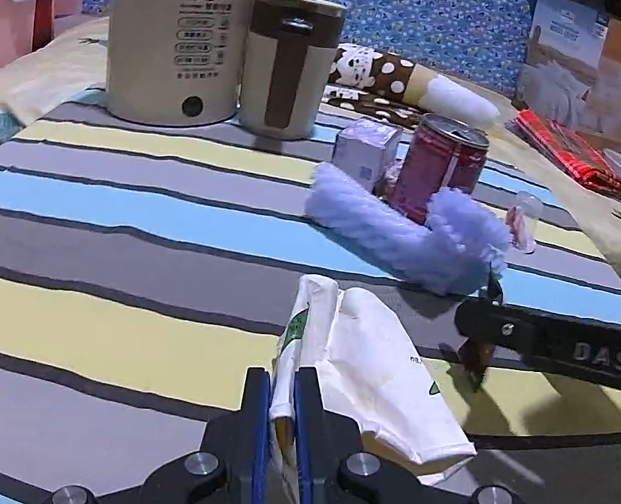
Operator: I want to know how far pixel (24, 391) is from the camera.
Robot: 13.5 cm
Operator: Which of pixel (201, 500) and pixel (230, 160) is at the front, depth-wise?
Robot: pixel (201, 500)
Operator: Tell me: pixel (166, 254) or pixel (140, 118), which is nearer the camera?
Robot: pixel (166, 254)
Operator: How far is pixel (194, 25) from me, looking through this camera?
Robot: 31.9 cm
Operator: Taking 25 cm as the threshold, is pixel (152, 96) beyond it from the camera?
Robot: yes
